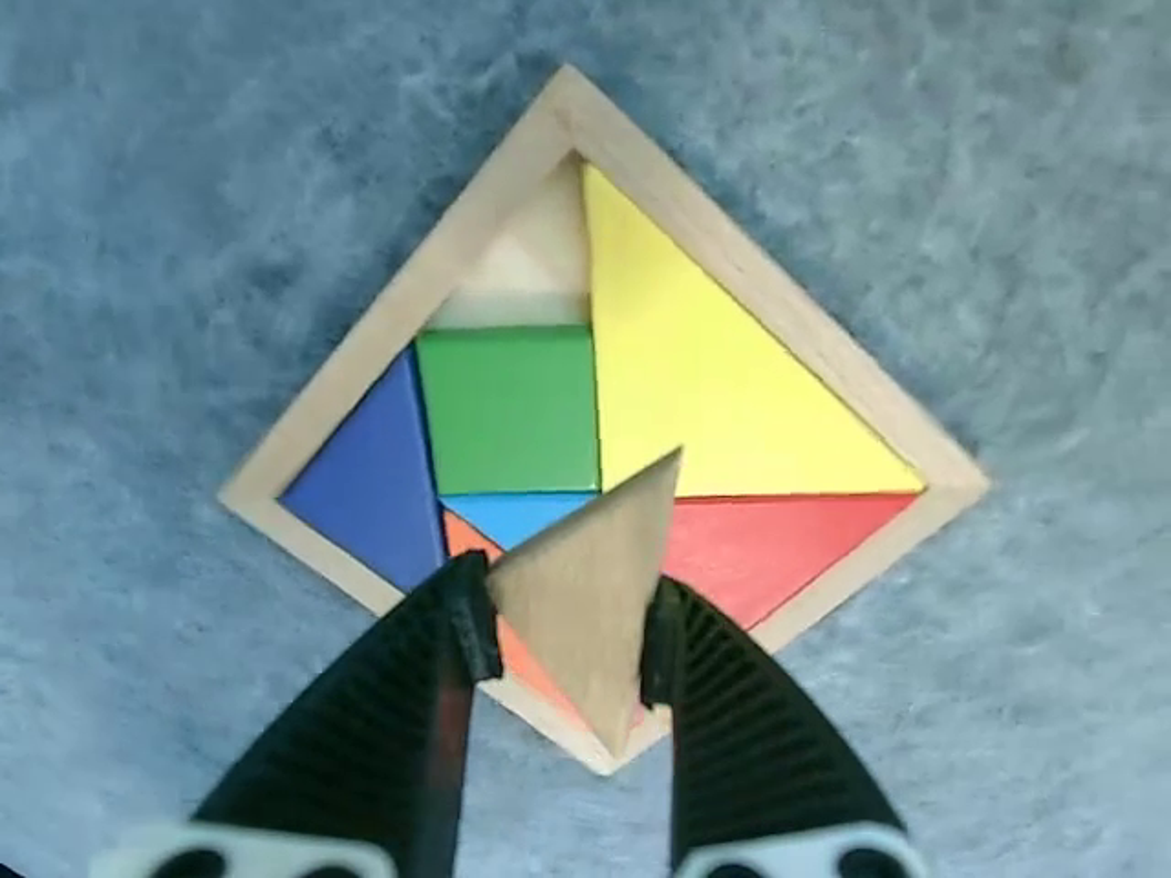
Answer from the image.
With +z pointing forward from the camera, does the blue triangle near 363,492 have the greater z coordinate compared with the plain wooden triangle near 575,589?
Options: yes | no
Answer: yes
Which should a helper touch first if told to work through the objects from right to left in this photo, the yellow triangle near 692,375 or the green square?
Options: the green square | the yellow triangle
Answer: the yellow triangle
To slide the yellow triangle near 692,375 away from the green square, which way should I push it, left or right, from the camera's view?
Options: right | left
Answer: right
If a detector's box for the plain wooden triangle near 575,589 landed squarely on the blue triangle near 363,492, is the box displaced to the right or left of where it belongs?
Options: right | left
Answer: left
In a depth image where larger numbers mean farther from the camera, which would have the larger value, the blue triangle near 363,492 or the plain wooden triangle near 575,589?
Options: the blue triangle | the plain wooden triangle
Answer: the blue triangle
